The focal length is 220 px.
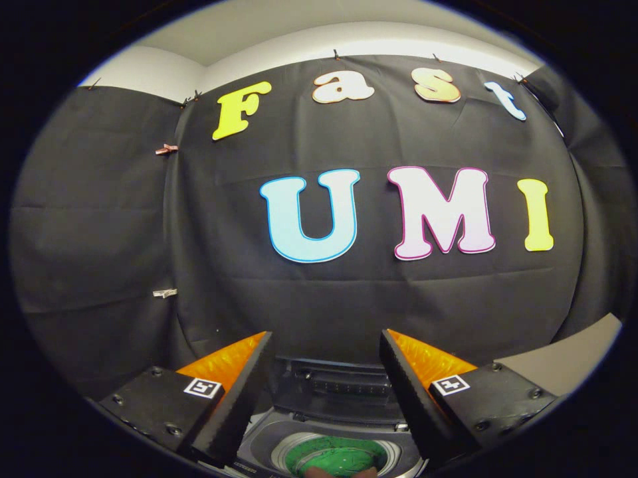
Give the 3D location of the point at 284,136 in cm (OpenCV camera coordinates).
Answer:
(-12.9, -43.6, 71.7)

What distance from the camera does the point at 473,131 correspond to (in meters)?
0.543

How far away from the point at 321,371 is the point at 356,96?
0.950m

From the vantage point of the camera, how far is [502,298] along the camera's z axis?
0.515 meters

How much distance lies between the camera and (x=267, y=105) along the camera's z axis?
744mm

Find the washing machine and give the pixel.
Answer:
(269, 445)

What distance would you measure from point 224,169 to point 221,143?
0.530ft

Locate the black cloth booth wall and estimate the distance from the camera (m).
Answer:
(362, 299), 0.626 m

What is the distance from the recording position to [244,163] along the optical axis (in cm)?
75.2

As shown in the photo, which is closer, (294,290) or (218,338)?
(294,290)

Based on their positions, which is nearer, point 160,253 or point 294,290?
point 294,290

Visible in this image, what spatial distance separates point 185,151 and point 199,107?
13.82 inches

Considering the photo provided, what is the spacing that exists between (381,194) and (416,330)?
0.502m

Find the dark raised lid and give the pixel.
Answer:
(332, 388)

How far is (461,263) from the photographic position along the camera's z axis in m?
0.564

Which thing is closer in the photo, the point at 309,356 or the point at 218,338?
the point at 309,356

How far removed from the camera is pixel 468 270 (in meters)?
0.557

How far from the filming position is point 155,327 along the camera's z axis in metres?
0.646

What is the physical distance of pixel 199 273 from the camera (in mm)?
766

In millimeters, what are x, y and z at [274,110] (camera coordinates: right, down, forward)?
(-186, -606, 733)
